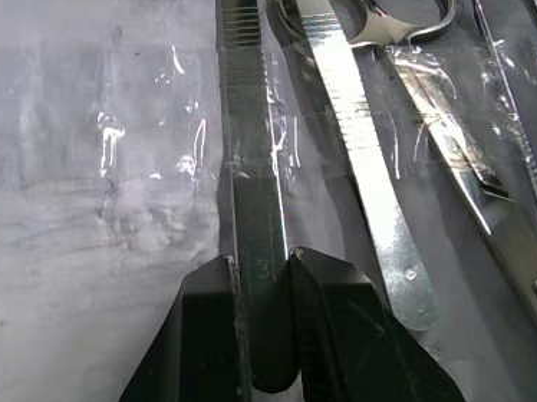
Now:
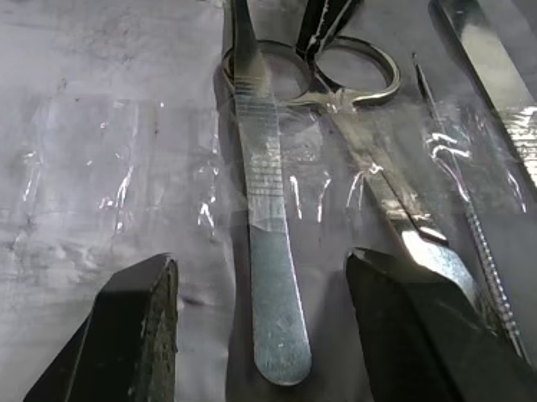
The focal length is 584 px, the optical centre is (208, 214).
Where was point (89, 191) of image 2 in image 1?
[166, 150]
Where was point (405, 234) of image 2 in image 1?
[469, 188]
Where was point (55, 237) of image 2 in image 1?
[140, 200]
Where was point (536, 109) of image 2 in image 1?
out of view
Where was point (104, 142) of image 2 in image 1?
[170, 99]
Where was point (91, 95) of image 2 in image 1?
[149, 45]
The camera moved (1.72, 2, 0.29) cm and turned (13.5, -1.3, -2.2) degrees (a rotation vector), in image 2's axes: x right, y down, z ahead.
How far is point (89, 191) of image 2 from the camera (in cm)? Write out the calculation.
In image 1: (166, 150)
Lens distortion: small
Without the rotation = (166, 150) rotated by (-13.5, 1.3, 2.2) degrees = (179, 287)
Parallax in y = 287 - 191 = 96 px
Pixels from centre = 287 - 214 = 73 px
Depth = (focal length * move down - pixels from centre * move ahead) / parallax = (584 * 2 - 73 * 0.29) / 96 = (1168 - 21.17) / 96 = 1146.83 / 96 = 11.9 cm
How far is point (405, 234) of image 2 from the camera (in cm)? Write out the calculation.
In image 1: (469, 188)
Lens distortion: small
Without the rotation = (469, 188) rotated by (-13.5, 1.3, 2.2) degrees = (489, 338)
Parallax in y = 338 - 234 = 104 px
Pixels from centre = 338 - 214 = 124 px
Depth = (focal length * move down - pixels from centre * move ahead) / parallax = (584 * 2 - 124 * 0.29) / 104 = (1168 - 35.96) / 104 = 1132.04 / 104 = 10.9 cm
